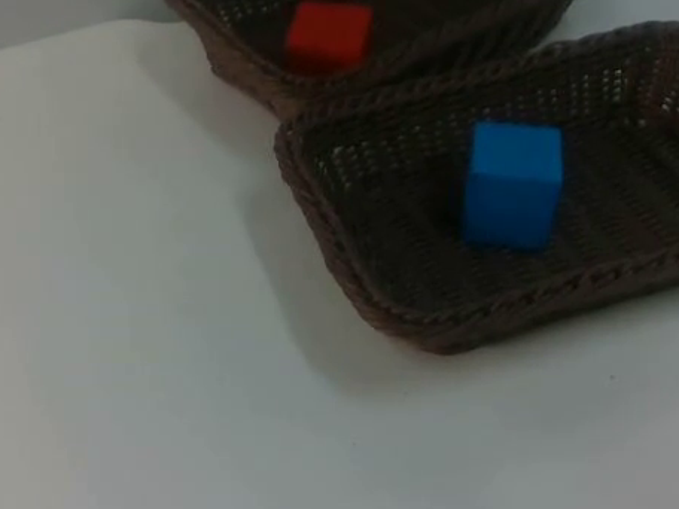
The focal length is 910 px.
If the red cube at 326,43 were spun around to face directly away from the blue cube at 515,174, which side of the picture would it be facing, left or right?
Left.
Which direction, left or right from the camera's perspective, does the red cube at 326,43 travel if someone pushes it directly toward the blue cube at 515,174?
Right.
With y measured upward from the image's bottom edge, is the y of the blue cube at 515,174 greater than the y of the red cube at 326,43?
No.
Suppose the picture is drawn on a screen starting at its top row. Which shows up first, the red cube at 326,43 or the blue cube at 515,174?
The red cube.
